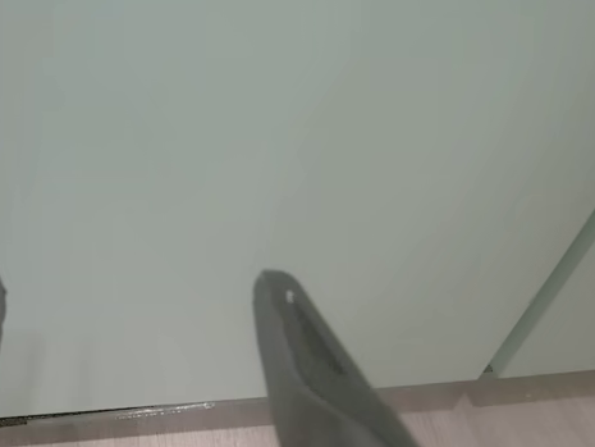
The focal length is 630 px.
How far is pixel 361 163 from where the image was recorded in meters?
0.353

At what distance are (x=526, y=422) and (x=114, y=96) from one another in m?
0.523

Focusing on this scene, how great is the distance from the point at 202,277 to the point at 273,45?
5.91 inches

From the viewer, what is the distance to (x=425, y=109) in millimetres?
341

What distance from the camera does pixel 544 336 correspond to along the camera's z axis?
0.526m

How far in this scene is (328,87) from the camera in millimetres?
313

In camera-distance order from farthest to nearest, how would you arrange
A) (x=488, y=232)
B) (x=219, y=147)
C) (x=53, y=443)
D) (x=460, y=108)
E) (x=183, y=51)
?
(x=53, y=443) → (x=488, y=232) → (x=460, y=108) → (x=219, y=147) → (x=183, y=51)

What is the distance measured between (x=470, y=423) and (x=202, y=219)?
39.3cm

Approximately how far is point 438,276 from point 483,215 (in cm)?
5.2

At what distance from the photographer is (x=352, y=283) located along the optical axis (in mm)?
421

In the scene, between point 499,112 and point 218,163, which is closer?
point 218,163

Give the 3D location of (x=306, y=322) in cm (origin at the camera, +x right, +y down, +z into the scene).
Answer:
(0.1, 1.5, 9.9)

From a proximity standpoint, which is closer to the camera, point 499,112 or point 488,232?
point 499,112

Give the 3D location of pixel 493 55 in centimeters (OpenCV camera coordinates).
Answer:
(8.9, -7.9, 33.2)

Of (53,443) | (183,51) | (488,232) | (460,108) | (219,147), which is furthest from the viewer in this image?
(53,443)

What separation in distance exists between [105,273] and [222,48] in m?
0.149

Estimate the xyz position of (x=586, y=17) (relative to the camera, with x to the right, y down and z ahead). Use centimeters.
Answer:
(13.0, -9.5, 33.3)

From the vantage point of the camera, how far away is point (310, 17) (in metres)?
0.286

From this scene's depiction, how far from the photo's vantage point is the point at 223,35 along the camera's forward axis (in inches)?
10.92

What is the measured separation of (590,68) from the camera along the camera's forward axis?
0.356 meters

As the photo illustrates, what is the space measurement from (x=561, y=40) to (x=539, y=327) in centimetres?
24.4

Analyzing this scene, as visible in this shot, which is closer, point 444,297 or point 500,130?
point 500,130

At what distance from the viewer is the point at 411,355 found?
19.65 inches
